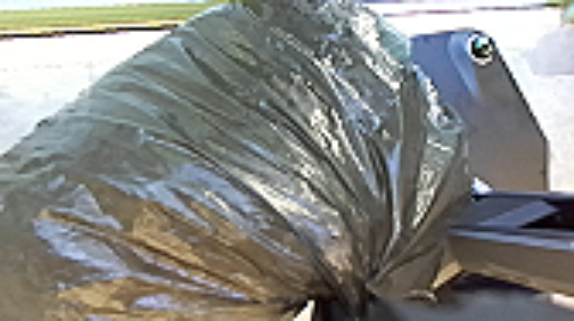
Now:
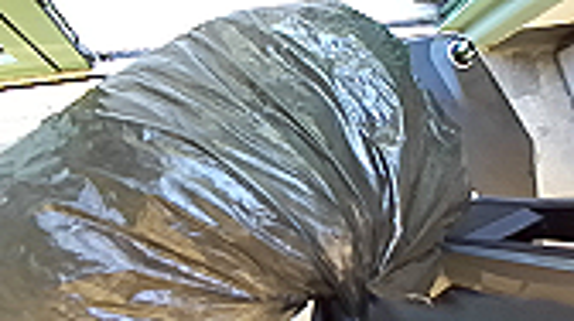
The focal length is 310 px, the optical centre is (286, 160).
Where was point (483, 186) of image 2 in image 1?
[494, 180]
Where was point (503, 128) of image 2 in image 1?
[518, 126]
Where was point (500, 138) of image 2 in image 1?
[514, 136]
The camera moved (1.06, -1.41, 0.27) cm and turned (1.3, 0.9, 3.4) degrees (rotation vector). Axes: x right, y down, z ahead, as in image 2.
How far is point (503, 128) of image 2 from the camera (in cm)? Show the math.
Same point in image 1: (518, 126)
Lens distortion: small
Without the rotation = (518, 126) rotated by (-1.3, -0.9, -3.4) degrees = (508, 120)
Shift in y = 120 − 128 = -8 px, too small to triangulate
Estimated depth ≈ 56.3 cm
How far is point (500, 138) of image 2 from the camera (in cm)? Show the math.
Same point in image 1: (514, 136)
Lens distortion: small
Without the rotation = (514, 136) rotated by (-1.3, -0.9, -3.4) degrees = (505, 130)
Shift in y = 130 − 138 = -8 px, too small to triangulate
Estimated depth ≈ 55.5 cm
